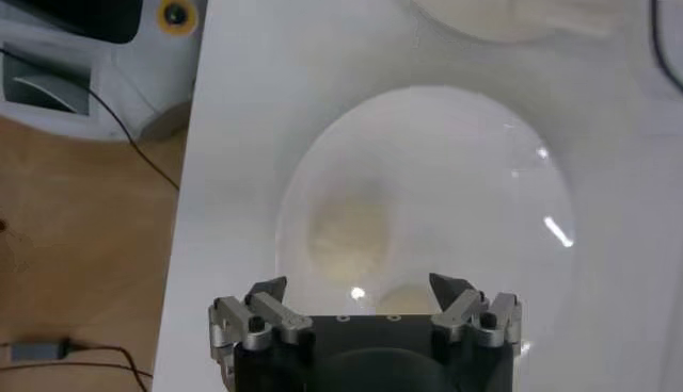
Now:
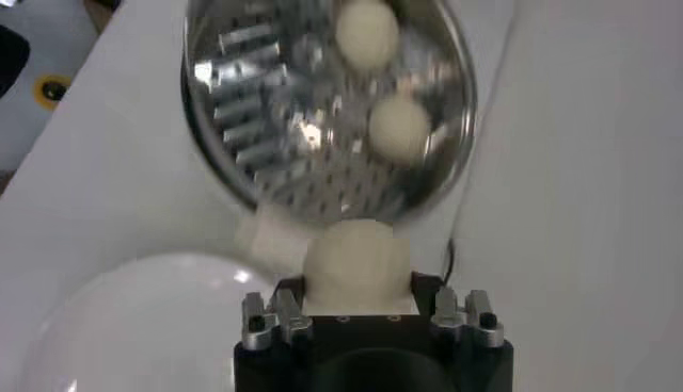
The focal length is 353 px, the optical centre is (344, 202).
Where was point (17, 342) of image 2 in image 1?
[262, 222]
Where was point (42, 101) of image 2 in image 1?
[168, 28]
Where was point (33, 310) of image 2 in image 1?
[266, 187]
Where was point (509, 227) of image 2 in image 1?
out of view
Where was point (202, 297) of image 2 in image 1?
[434, 148]
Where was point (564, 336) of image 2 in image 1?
out of view
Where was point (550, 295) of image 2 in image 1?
out of view
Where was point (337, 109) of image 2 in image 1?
out of view
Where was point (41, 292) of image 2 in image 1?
[267, 167]
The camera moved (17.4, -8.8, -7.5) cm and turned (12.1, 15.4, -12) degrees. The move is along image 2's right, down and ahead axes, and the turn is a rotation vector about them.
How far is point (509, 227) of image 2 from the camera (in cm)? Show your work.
Match in image 1: out of view, so can't triangulate
Depth by eye ≈ 54.7 cm
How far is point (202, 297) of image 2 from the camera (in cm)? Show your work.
Match in image 1: (434, 148)
Lens distortion: small
Corrected for the turn = (434, 148) rotated by (-12.1, -15.4, 12) degrees = (338, 233)
Shift in x = 338 − 202 = 136 px
Pixels from centre = 338 − 344 = -6 px
Depth = (focal length × move right − pixels from centre × move ahead) / shift = (353 × 17.4 − (-6) × (-7.5)) / 136 = (6142.2 − 45) / 136 = 6097.2 / 136 = 44.8 cm
